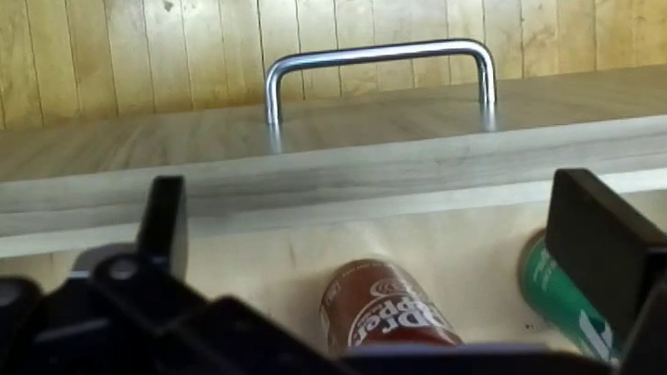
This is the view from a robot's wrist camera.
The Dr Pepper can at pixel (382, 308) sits 12.4 inches from the camera.
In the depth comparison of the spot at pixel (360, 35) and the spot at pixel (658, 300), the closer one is the spot at pixel (658, 300).
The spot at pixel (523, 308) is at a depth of 15.2 inches.
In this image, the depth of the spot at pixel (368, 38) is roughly 40.9 inches.
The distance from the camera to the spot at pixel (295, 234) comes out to 14.0 inches.
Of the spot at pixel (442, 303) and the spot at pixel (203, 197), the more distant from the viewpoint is the spot at pixel (442, 303).
